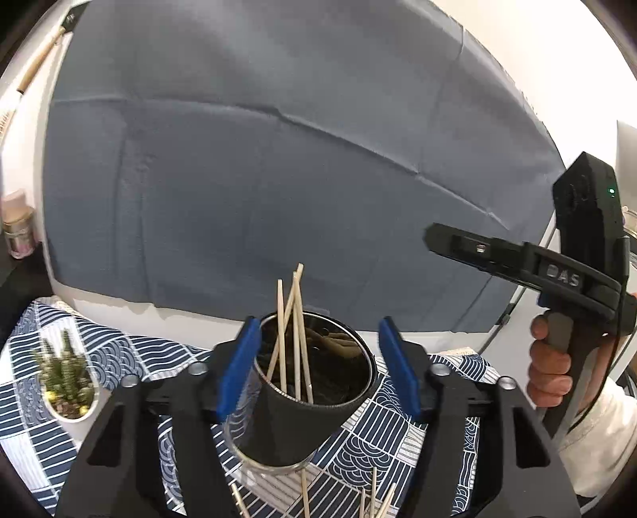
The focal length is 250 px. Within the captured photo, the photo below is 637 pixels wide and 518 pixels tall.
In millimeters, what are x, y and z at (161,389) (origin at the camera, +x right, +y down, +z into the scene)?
(-54, 45, 64)

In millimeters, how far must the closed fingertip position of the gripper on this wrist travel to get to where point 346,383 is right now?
109

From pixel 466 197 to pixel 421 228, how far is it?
4.43 inches

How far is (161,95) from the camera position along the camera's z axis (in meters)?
0.194

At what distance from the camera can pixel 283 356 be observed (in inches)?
7.55

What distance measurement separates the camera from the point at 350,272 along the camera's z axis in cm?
38.3

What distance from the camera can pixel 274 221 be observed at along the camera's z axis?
31.2 centimetres

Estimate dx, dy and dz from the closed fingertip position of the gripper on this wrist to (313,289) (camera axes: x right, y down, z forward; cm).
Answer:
(-0.7, 1.1, 25.3)

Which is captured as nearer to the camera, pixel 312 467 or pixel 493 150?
pixel 312 467

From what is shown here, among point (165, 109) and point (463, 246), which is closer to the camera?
point (463, 246)

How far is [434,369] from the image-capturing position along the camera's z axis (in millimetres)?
74

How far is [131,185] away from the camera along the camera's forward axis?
23.6 cm

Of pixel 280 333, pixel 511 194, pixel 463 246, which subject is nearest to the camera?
pixel 463 246

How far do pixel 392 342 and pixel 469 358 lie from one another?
562 millimetres

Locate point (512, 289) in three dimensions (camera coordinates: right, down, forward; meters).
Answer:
(0.610, 0.092, 0.587)

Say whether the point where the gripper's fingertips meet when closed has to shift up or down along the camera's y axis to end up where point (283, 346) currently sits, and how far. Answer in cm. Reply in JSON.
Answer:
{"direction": "down", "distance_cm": 3.8}

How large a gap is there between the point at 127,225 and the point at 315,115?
286 millimetres

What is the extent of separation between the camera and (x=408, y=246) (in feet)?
1.270

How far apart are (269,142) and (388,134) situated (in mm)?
157

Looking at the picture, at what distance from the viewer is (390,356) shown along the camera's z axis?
96 millimetres

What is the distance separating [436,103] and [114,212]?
483 mm

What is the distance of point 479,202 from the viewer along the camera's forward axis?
38.4cm

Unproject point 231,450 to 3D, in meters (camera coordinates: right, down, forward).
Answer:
(-0.096, 0.210, 0.198)

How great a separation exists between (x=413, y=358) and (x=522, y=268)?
3.51 inches

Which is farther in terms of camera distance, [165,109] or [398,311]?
[398,311]

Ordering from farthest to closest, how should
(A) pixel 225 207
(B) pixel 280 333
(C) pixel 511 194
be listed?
(C) pixel 511 194
(A) pixel 225 207
(B) pixel 280 333

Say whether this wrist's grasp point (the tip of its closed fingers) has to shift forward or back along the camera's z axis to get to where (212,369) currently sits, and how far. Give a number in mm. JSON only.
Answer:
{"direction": "back", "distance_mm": 55}
